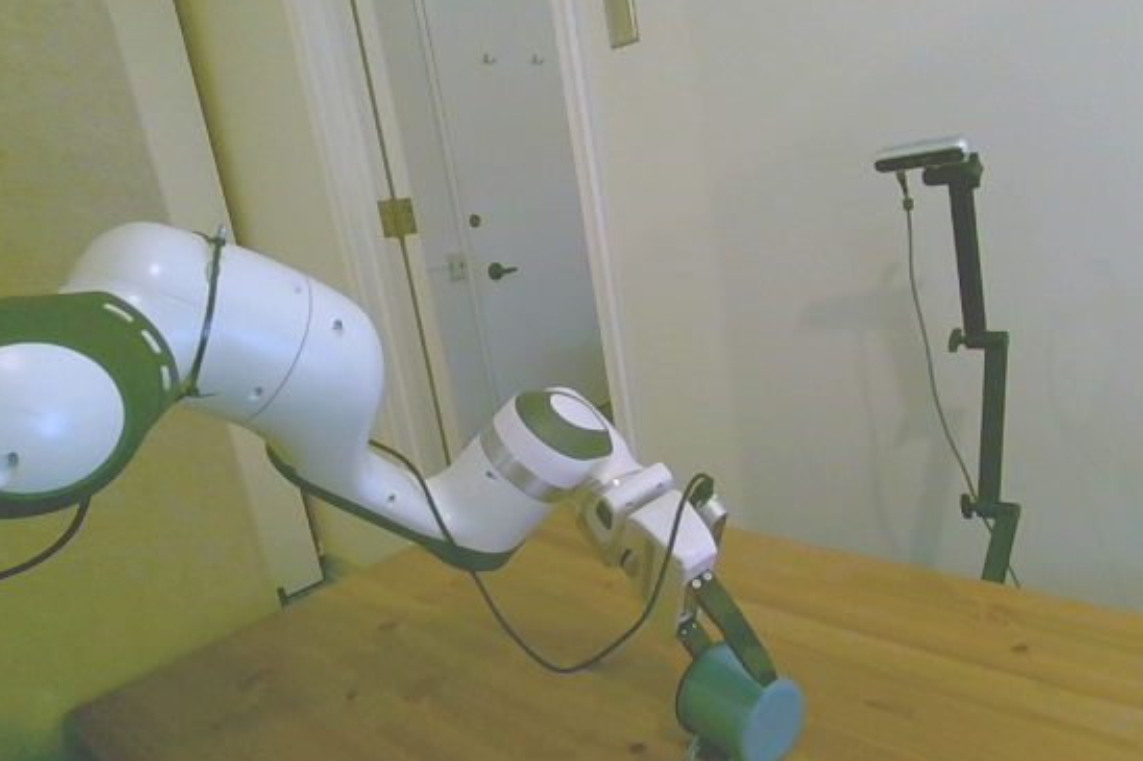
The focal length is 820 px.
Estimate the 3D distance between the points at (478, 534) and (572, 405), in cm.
13.9
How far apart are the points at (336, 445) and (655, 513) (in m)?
0.254
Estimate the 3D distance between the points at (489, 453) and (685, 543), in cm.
18.6
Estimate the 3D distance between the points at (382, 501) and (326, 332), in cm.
17.4
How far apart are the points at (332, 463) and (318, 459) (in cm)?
1.2
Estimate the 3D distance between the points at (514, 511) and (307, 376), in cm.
23.7
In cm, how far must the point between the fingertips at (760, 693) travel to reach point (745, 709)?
4.1
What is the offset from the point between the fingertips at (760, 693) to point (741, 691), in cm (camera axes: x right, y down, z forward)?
-1.2, 1.3, 4.0
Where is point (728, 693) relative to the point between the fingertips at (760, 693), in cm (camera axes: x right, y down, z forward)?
-2.3, 1.4, 3.8
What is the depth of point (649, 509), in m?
0.683
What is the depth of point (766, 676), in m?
0.654
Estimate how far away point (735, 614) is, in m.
0.673
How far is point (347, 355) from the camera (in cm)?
54.1
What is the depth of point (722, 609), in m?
0.673
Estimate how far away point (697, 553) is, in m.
0.659
